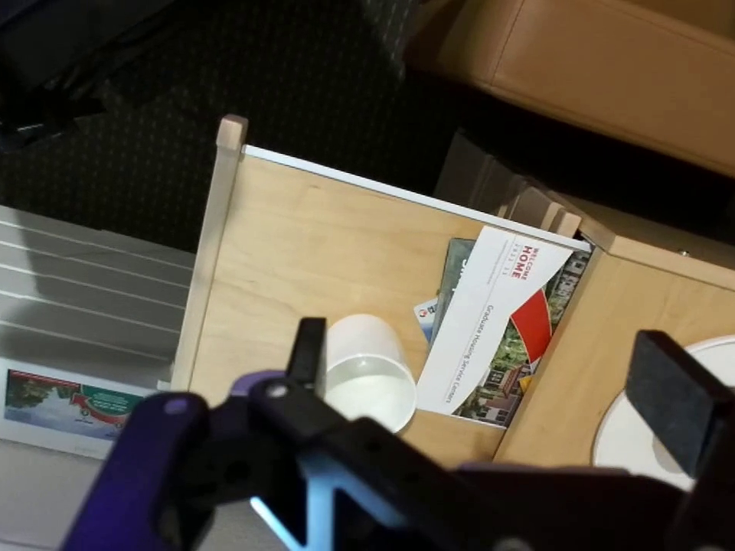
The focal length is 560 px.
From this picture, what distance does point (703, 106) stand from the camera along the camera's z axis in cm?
51.1

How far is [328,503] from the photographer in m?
0.094

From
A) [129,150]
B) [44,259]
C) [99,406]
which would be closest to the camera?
[99,406]

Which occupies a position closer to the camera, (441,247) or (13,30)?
(13,30)

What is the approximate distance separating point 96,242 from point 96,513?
3.377 feet

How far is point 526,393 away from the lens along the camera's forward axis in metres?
0.603

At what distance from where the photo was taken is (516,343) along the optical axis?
1.946ft

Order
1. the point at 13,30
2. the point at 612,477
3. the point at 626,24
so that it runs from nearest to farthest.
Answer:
1. the point at 612,477
2. the point at 13,30
3. the point at 626,24

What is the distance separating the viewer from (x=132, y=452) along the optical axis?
9.5cm

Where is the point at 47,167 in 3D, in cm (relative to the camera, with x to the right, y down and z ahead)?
(-64.6, -21.8, 115.7)

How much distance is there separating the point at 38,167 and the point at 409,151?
0.753m

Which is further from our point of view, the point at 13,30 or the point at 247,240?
the point at 247,240

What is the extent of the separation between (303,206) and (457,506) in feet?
1.546

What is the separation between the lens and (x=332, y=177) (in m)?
0.521

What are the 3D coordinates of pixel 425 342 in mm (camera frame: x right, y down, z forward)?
(62, 71, 595)

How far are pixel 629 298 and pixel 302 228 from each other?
1.074 feet

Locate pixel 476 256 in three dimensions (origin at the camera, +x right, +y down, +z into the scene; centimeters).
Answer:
(10.8, -1.9, 55.4)

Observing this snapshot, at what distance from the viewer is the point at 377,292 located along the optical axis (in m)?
0.569

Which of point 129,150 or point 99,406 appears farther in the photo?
point 129,150

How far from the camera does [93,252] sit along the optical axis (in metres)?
0.966

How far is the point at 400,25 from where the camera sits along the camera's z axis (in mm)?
1082

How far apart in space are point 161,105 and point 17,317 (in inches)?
21.60

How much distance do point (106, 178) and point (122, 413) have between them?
0.647 m
